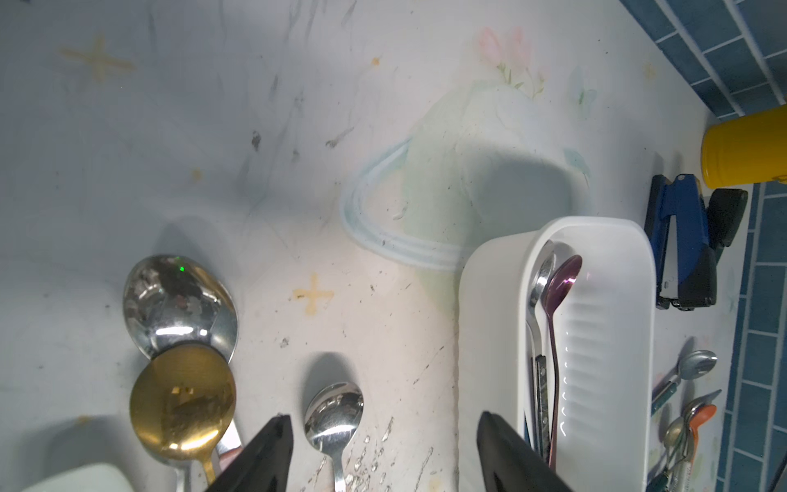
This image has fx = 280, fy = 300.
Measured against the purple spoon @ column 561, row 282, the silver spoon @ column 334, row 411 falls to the left in the image.
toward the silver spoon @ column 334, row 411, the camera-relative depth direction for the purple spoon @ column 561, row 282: closer
